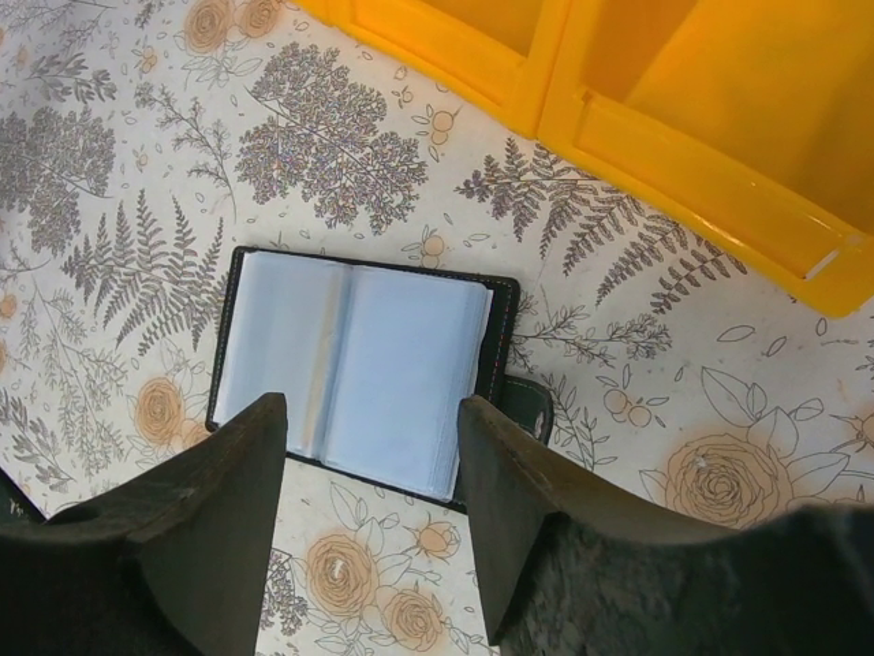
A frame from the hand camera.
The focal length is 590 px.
Centering the tool tip on the yellow bin at [753, 110] calls for a sideways translation of 14.4 cm right.
The distance from the camera to the yellow bin at [753, 110] comes out to 22.1 cm.
